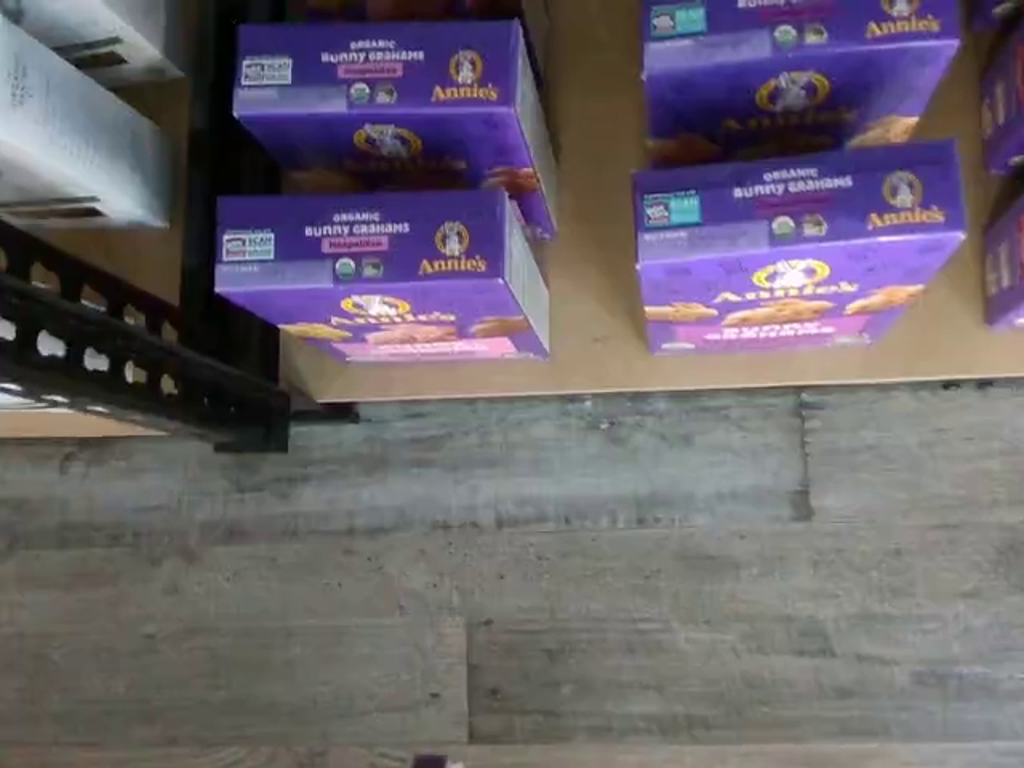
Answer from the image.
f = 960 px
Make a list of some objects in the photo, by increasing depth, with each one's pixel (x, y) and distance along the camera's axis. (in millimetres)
1. purple cracker box: [816, 250]; 420 mm
2. purple cracker box: [400, 276]; 440 mm
3. purple cracker box: [725, 79]; 447 mm
4. purple cracker box: [412, 104]; 450 mm
5. black metal shelf frame: [74, 335]; 471 mm
6. white box: [72, 154]; 572 mm

